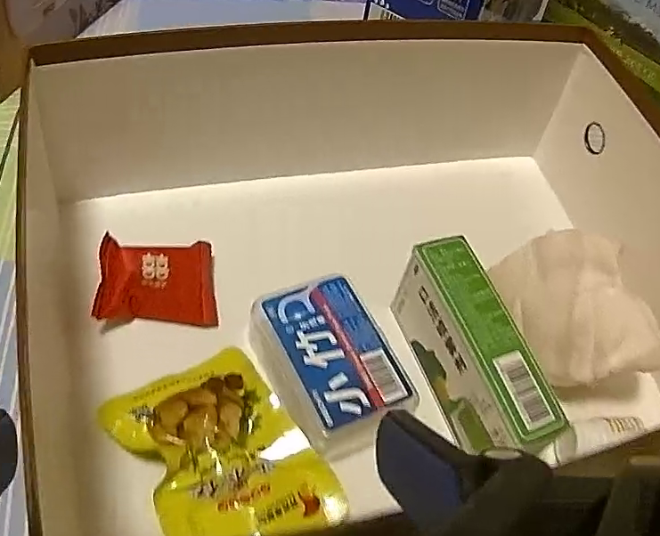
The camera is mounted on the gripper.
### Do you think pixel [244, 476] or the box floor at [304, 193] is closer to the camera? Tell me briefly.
Going with pixel [244, 476].

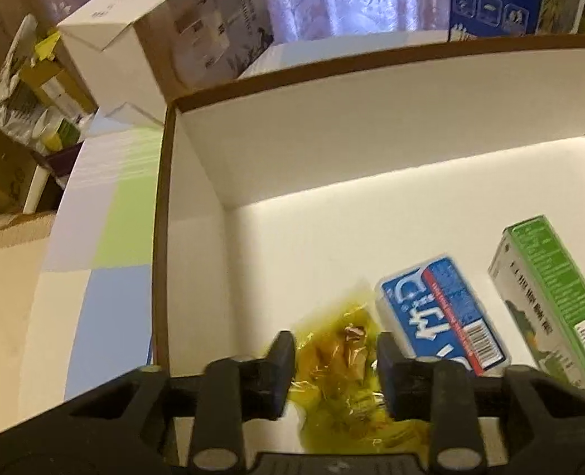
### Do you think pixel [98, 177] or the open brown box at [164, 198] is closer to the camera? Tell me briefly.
Going with the open brown box at [164, 198].

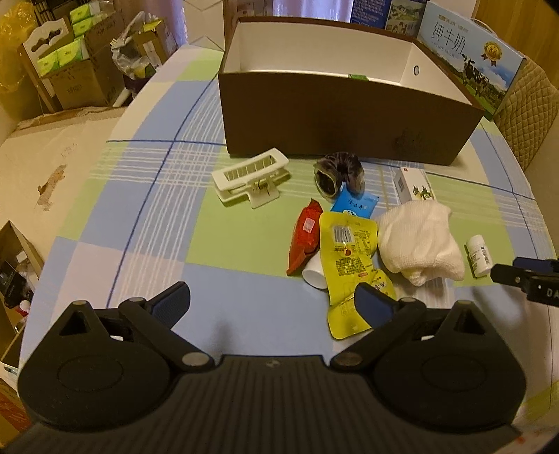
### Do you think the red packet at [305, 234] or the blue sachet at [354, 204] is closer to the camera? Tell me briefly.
Going with the red packet.

